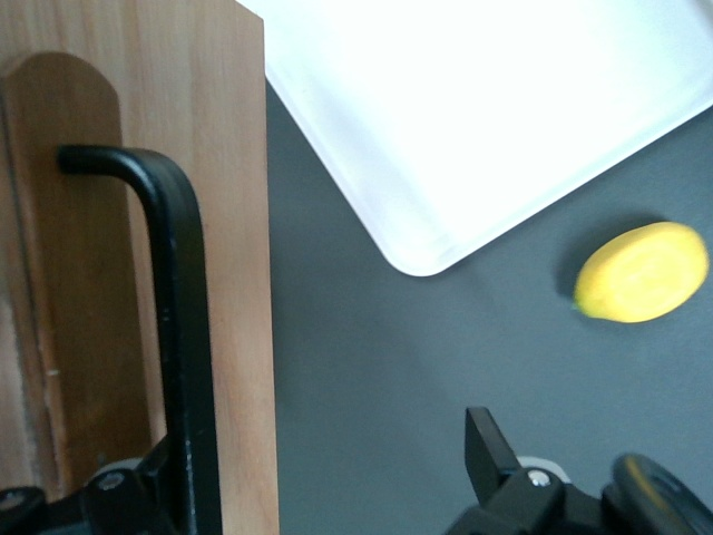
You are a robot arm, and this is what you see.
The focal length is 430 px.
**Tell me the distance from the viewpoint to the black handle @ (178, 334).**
It's 4 in away.

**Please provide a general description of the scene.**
The photograph shows a wooden panel with a handle on the left and a dark grey surface to its right. A white, tray-like object with a rounded corner occupies the upper right, and a yellow, lemon-like object lies below it. Dark parts of what appears to be the gripper are visible along the bottom edge.

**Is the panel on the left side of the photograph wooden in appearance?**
Yes, it appears wooden.

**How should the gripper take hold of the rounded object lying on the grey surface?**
It should close gently around the middle of the object, as its rounded shape may cause it to roll.

